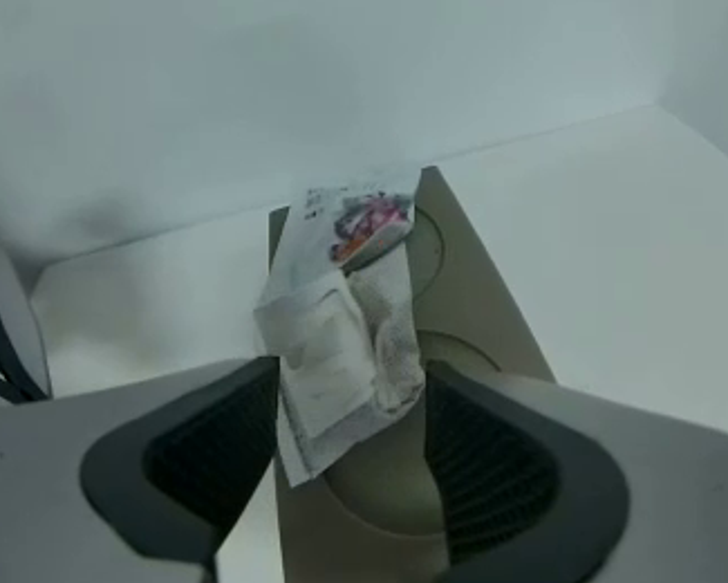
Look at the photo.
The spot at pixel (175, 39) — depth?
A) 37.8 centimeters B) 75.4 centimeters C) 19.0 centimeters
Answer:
C) 19.0 centimeters
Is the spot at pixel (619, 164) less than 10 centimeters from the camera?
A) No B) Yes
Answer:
A) No
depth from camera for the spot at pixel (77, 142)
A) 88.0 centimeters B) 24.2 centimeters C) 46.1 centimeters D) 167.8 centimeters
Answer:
B) 24.2 centimeters
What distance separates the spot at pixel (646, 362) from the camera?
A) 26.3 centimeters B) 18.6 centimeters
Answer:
B) 18.6 centimeters
